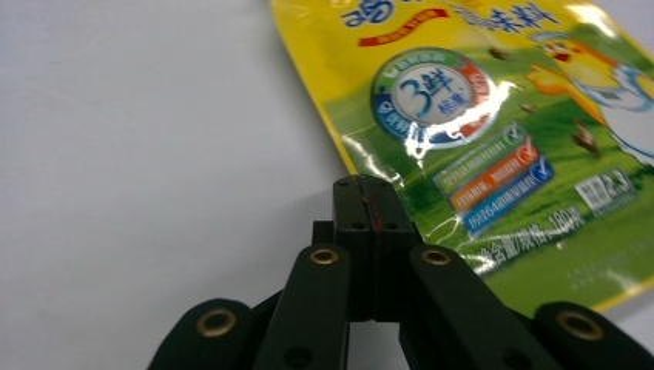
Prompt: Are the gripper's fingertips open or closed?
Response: The gripper's fingertips are closed together.

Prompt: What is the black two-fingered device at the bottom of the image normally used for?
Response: Gripping and picking up objects.

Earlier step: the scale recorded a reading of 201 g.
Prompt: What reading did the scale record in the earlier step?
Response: The scale recorded a reading of 201 g.

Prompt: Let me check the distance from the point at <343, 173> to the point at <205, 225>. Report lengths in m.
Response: 0.051

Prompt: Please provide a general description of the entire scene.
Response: A black gripper extends from the bottom of the view over a plain, pale surface. A glossy yellow and green package with printed Chinese characters and a cartoon bird lies at the upper right. The left side of the surface is empty.

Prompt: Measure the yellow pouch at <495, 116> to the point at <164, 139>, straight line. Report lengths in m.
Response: 0.120

